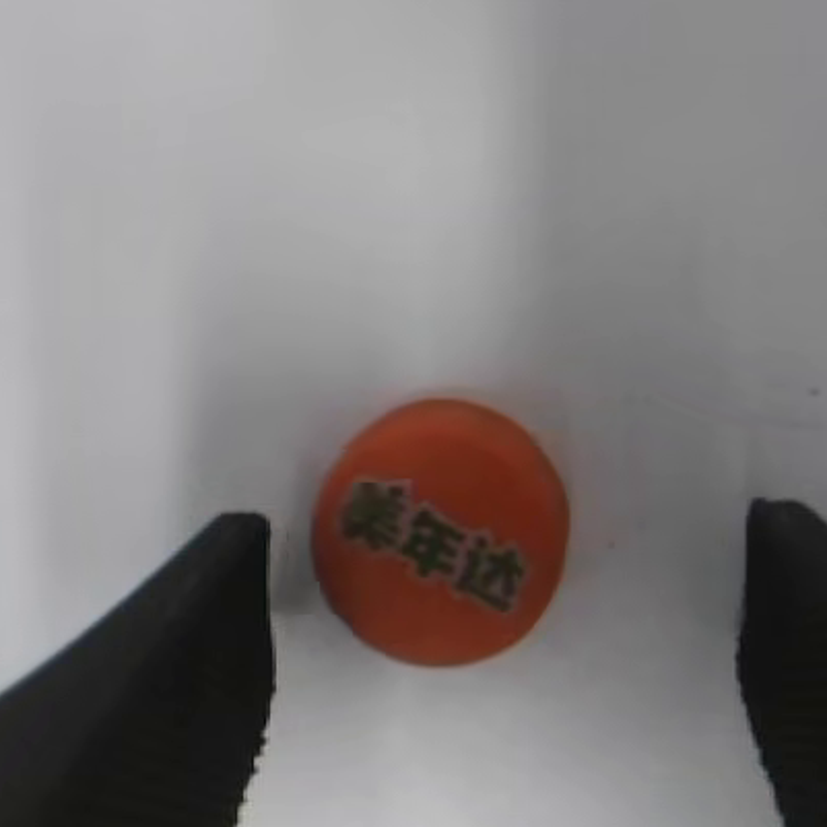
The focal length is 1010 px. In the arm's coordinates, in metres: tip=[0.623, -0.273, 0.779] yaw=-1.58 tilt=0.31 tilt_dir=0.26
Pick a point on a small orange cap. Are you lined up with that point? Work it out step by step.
Small orange cap: at (442, 508)
Going straight down, the gripper lands at: (512, 591)
Offset right in the image ≈ -0.006 m
Offset up in the image ≈ 0.015 m
Image right, in the arm's axes = (cos(yaw), sin(yaw)) = (cos(-1.58), sin(-1.58)) = (-0.009, -1.000)
Image up, in the arm's axes = (-sin(yaw), cos(yaw)) = (1.000, -0.009)
Move = offset right × image right + offset up × image up = -0.006 × (-0.009, -1.000) + 0.015 × (1.000, -0.009) = (0.015, 0.006) m
Target = tip + move = (0.623, -0.273) + (0.015, 0.006) = (0.638, -0.267) m
Length of the move = √(0.015² + 0.006²) = 0.016 m
Lined up (within 0.02 m)? 0.016 < 0.02, so yes
